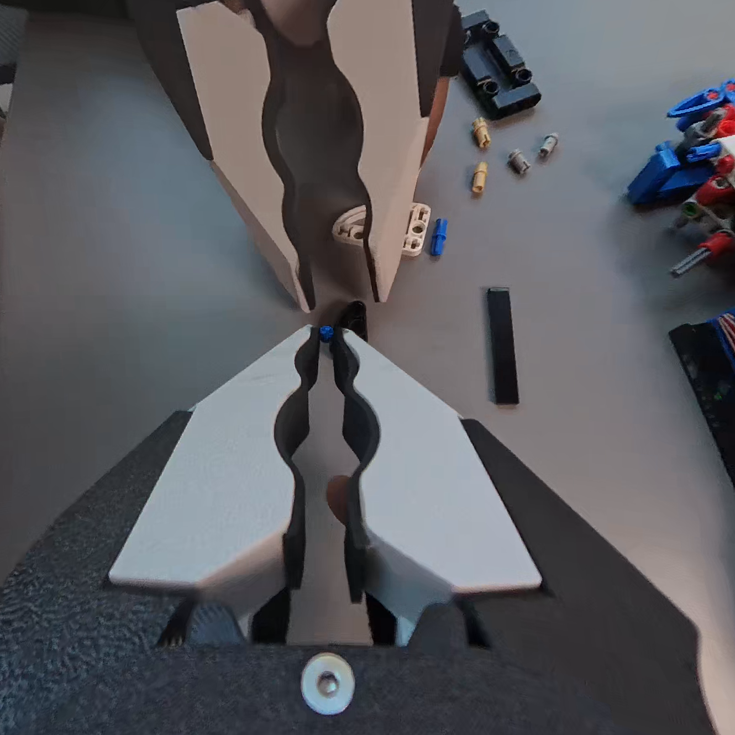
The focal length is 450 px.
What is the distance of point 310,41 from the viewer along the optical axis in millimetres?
161

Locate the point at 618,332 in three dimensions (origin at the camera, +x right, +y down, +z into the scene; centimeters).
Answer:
(9.7, -1.4, 18.5)

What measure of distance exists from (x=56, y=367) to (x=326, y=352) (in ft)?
0.38

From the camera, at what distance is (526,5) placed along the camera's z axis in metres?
0.23

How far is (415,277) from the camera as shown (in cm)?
19.2

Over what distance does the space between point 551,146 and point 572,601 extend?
7.74 inches

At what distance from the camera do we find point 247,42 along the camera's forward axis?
0.13 m

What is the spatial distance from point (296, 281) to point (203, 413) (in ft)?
0.28

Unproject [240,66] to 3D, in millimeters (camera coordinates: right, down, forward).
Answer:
(-40, -92, 134)

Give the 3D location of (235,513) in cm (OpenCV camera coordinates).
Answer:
(-2.2, 2.4, 7.2)

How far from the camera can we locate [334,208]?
7.93 inches

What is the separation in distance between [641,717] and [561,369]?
0.14m

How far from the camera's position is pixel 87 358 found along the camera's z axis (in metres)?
0.18

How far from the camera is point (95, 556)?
63 mm

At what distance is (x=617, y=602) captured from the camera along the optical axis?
0.212 ft

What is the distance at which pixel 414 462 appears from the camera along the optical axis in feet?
0.28
